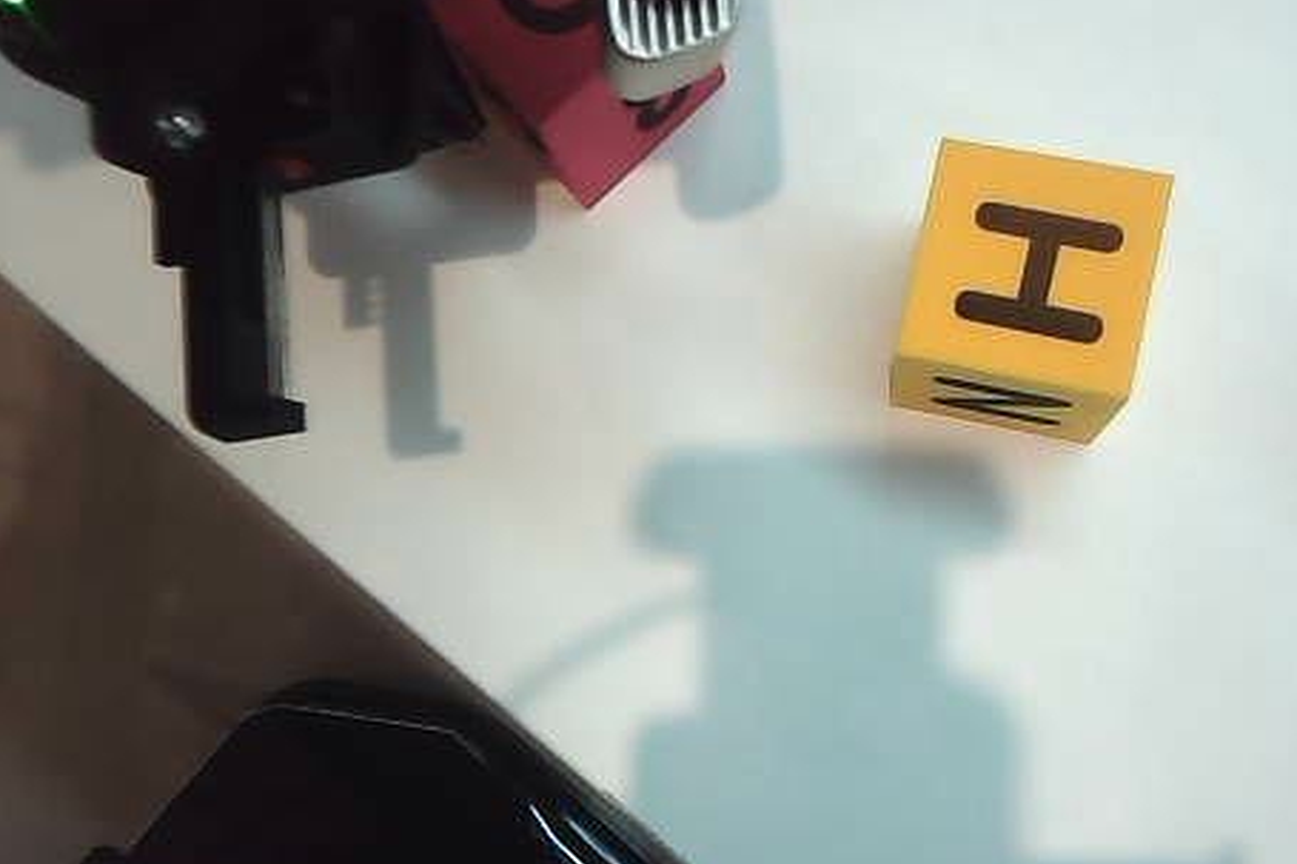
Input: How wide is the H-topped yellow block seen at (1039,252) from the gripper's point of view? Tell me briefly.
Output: I'd put it at 0.047 m.
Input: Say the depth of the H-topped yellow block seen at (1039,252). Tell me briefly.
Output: It's about 0.271 m away.
